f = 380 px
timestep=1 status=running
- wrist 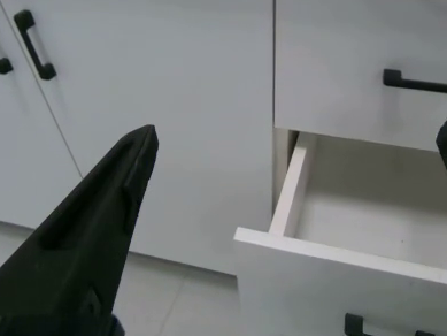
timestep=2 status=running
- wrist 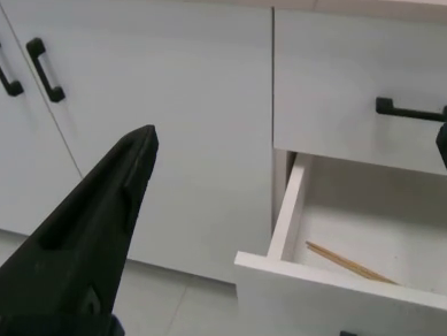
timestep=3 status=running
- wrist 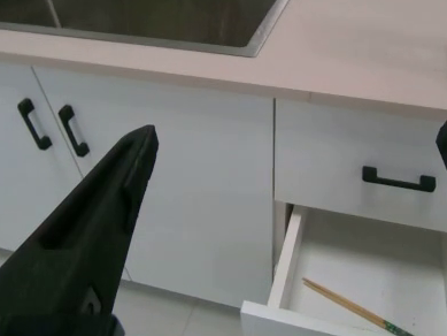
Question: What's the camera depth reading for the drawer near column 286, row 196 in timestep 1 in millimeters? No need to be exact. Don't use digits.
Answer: Five hundred millimetres

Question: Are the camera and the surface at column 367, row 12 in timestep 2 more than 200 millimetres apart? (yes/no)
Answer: Yes

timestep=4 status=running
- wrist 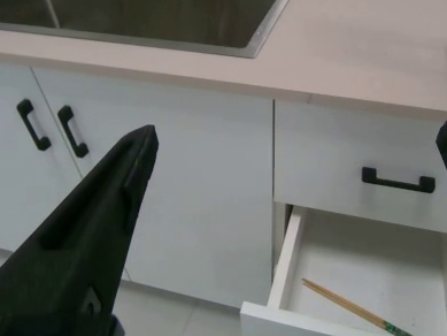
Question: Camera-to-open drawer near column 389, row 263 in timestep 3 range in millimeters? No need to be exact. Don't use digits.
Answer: Seven hundred thirty-one millimetres

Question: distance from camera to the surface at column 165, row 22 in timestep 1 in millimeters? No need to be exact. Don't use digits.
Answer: Four hundred eighty-eight millimetres

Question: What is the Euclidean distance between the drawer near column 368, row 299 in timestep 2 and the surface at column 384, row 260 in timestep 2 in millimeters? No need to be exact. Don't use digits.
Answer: Two hundred twenty-seven millimetres

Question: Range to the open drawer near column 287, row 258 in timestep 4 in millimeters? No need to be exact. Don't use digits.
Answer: Six hundred sixteen millimetres

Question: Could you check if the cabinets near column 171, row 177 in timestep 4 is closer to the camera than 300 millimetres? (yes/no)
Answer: No

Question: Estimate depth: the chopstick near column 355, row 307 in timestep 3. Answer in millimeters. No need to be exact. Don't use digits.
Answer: Six hundred seventy-eight millimetres

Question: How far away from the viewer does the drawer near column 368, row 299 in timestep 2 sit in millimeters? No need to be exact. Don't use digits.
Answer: Four hundred seven millimetres

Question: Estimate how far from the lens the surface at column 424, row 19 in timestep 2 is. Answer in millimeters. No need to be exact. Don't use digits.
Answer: Three hundred sixty-four millimetres

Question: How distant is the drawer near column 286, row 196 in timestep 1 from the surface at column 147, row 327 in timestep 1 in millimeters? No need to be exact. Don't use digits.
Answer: Five hundred forty-seven millimetres

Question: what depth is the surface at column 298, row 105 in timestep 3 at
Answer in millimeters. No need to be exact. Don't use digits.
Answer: Five hundred two millimetres

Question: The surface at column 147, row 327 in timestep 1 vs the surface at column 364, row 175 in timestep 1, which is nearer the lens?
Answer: The surface at column 364, row 175 in timestep 1

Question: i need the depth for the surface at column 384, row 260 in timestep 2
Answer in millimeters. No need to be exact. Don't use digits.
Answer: Six hundred seven millimetres

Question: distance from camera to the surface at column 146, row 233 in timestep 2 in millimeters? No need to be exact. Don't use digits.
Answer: Eight hundred twenty-seven millimetres

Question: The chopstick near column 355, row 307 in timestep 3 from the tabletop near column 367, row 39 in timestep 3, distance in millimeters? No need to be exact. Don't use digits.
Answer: Four hundred seventy-three millimetres

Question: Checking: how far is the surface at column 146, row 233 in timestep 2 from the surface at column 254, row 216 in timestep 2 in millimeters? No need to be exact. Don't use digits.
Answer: Two hundred sixty-four millimetres

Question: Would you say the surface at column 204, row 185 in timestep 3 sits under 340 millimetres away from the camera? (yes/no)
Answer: No

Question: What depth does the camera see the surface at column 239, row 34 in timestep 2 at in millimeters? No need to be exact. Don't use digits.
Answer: Four hundred sixty-three millimetres

